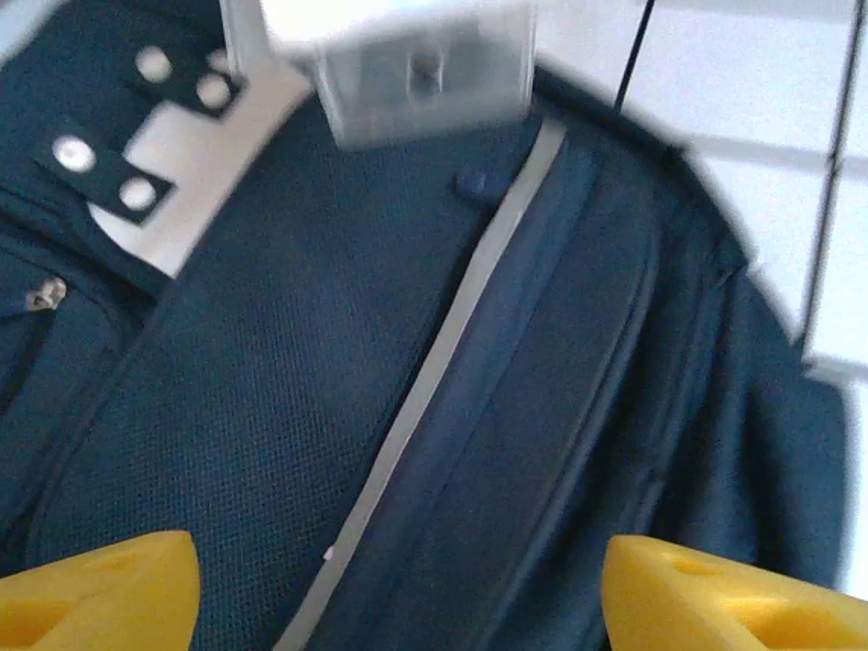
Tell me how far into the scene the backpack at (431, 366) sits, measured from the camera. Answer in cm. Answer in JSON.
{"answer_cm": 19.2}
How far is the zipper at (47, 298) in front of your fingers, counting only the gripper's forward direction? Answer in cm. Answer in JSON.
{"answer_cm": 15.5}
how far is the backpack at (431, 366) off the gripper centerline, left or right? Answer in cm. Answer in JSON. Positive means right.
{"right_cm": 1.1}
